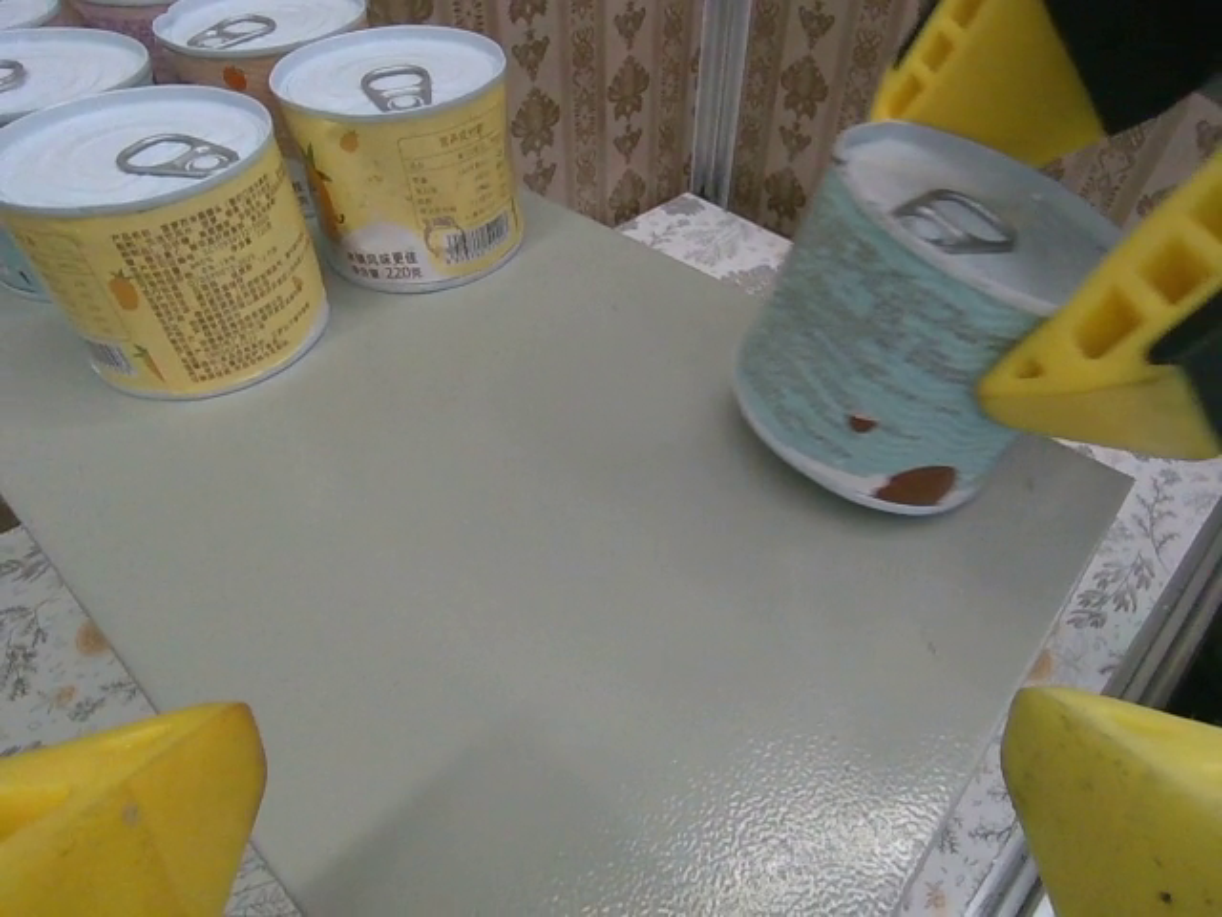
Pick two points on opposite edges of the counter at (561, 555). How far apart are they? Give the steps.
Real size ≈ 25.7 cm
Edges: (48, 555), (1091, 555)
Size in pixels = 1091 - 48 = 1043 px
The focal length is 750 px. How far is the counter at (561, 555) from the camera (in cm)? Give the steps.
Depth = focal length * real size / size in pixels = 750 * 25.7 / 1043 = 18.5 cm
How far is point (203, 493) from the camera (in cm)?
19.6
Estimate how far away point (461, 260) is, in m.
0.256
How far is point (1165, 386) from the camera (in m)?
0.123
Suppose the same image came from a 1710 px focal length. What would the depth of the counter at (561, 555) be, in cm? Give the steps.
Depth = focal length * real size / size in pixels = 1710 * 25.7 / 1043 = 42.1 cm
